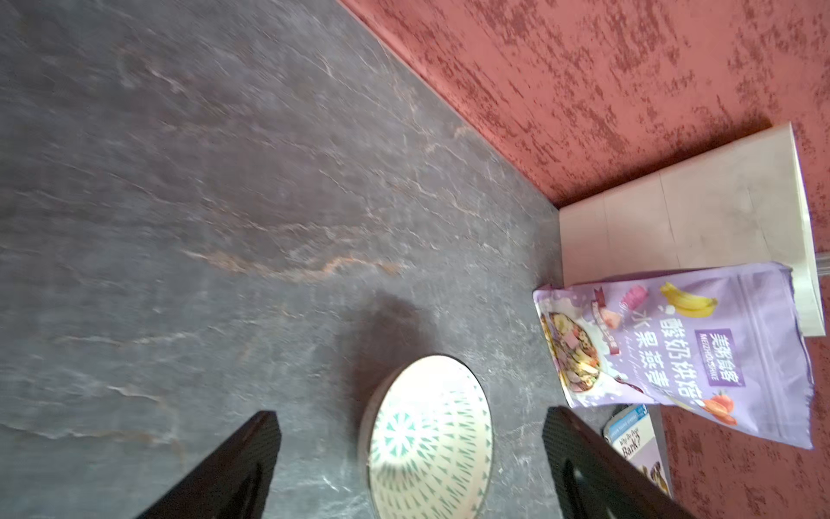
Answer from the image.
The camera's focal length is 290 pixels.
If the image were mistakenly rotated 180 degrees, which side of centre would the lilac pouch land on, right or left?
left
If you stood in front of the camera, facing it, which way, right or left, would you turn your head to look straight at the lilac pouch?
left
